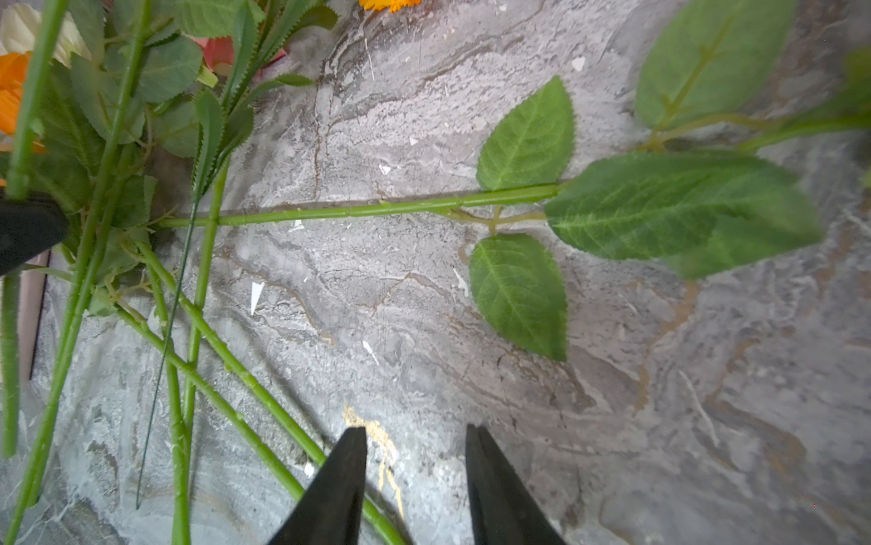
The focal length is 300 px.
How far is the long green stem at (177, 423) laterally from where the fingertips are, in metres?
To line the gripper up with the long green stem at (177, 423), it needs to move 0.142 metres to the left.
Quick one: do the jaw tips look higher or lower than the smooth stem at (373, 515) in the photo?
The jaw tips are higher in the photo.
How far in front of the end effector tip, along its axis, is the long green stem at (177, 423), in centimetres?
For the fingertips to be even with the long green stem at (177, 423), the arm must advance 5.8 centimetres.
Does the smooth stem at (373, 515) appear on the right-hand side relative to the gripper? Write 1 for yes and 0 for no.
0
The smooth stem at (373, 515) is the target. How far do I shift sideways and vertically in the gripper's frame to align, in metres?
To line the gripper up with the smooth stem at (373, 515) in its own frame, it should move 0.020 metres to the left and 0.063 metres down.
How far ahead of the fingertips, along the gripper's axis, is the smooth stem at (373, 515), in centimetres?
In the pointing direction, the distance still to close between the jaws and the smooth stem at (373, 515) is 1.2 centimetres.
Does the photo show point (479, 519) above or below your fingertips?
In the photo, point (479, 519) is below the fingertips.
